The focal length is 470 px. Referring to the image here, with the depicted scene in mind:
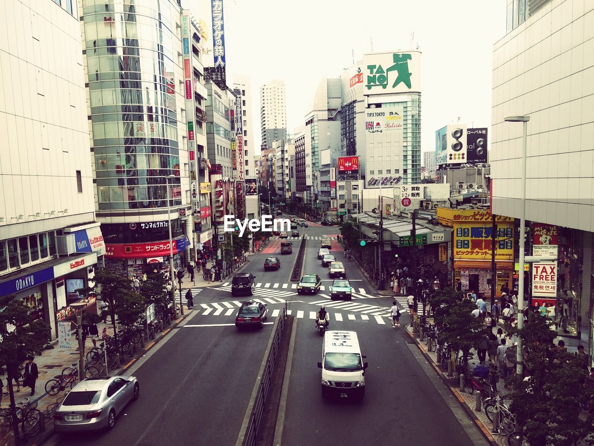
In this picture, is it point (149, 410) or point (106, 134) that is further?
point (106, 134)

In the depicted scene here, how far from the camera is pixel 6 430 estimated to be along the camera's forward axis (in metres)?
15.4

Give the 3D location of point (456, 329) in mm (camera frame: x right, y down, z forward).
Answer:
(6392, 4252, 18781)

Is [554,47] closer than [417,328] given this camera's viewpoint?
Yes

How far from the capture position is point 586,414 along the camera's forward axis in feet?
53.4

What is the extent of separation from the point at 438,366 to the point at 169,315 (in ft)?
61.0

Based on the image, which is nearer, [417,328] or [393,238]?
[417,328]

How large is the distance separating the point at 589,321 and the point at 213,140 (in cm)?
6457

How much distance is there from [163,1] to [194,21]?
56.9 feet

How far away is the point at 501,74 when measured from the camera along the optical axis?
32344mm

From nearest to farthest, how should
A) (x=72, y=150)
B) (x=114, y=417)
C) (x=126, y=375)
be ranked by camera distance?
(x=114, y=417), (x=126, y=375), (x=72, y=150)

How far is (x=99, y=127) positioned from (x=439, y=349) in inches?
1606

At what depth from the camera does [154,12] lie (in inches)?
1969

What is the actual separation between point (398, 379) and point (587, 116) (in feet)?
46.4

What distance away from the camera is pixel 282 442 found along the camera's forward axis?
48.6 ft

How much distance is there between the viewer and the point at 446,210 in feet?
140

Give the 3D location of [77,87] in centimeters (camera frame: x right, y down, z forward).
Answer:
(-1596, -985, 3409)

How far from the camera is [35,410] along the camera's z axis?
17.4m

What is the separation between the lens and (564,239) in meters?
27.5

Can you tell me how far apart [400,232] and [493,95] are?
48.3ft

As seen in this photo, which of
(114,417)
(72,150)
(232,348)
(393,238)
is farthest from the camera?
(393,238)

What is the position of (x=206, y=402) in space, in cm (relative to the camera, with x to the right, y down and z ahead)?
(-352, 695, 1819)

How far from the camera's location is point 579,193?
21.2 metres
